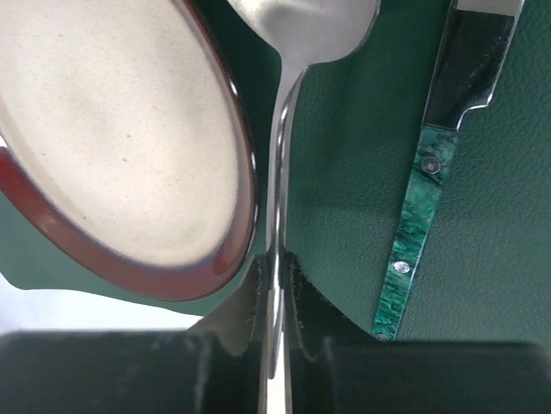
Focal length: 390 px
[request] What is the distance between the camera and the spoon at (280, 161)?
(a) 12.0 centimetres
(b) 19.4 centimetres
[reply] (a) 12.0 centimetres
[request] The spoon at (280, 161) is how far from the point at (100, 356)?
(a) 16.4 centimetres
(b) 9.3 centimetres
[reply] (b) 9.3 centimetres
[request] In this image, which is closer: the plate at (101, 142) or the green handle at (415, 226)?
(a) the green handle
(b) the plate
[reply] (a) the green handle
